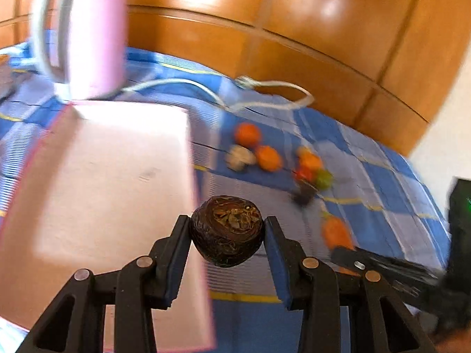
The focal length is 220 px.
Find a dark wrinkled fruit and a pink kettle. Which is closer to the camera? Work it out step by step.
Dark wrinkled fruit: pixel (227, 230), depth ≈ 10.7 cm
Pink kettle: pixel (89, 36), depth ≈ 23.2 cm
Depths: 10.7 < 23.2
Closer to the camera: dark wrinkled fruit
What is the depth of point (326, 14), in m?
0.386
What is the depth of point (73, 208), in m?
0.176
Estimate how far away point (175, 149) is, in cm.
28.3
